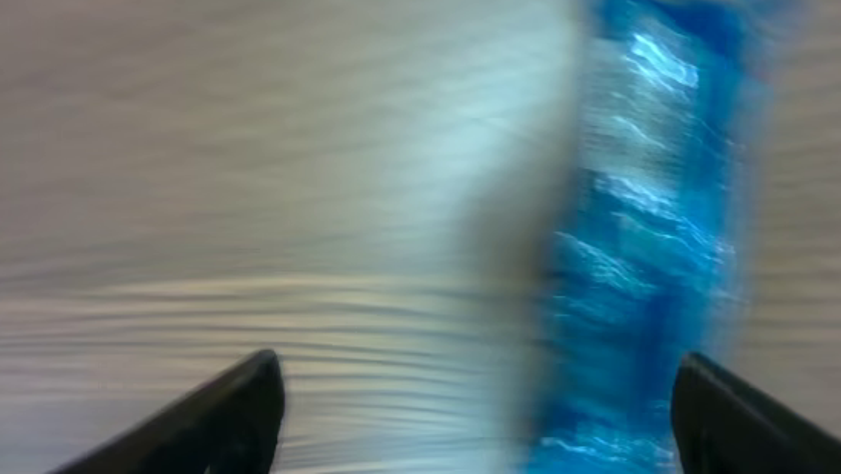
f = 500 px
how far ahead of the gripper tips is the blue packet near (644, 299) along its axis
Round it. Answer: 8cm
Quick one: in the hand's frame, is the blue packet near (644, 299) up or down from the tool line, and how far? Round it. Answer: 4cm down
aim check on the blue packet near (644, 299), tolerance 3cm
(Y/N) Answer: N
